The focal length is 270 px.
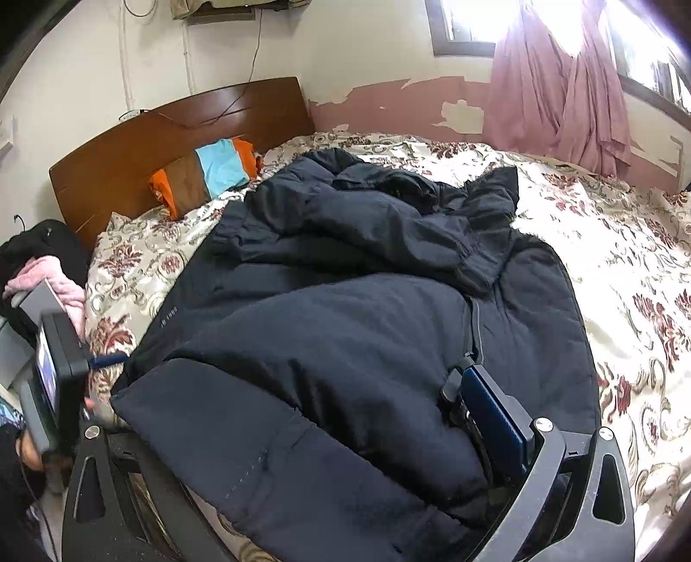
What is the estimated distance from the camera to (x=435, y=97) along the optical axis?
3.109 ft

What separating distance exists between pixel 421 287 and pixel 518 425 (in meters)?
0.139

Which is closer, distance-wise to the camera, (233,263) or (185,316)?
(185,316)

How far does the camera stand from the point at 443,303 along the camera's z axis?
0.636 ft

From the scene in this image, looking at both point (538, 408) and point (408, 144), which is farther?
point (408, 144)

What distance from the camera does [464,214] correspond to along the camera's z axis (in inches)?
13.35

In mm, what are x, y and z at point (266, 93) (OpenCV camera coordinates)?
(-441, -1095, 1117)

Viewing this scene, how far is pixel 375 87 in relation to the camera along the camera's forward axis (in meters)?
1.086

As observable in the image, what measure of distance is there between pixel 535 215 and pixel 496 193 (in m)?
0.075

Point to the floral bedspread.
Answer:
(626, 260)

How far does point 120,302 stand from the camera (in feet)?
1.189

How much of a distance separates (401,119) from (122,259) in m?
1.348

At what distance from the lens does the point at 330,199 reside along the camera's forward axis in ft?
1.077

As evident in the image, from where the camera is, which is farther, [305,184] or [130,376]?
[305,184]

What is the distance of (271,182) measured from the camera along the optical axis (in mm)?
405

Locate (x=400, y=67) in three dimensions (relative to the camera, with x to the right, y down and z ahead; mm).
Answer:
(264, -1095, 932)

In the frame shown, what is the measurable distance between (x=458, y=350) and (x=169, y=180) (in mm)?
1107

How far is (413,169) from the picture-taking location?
0.590 metres
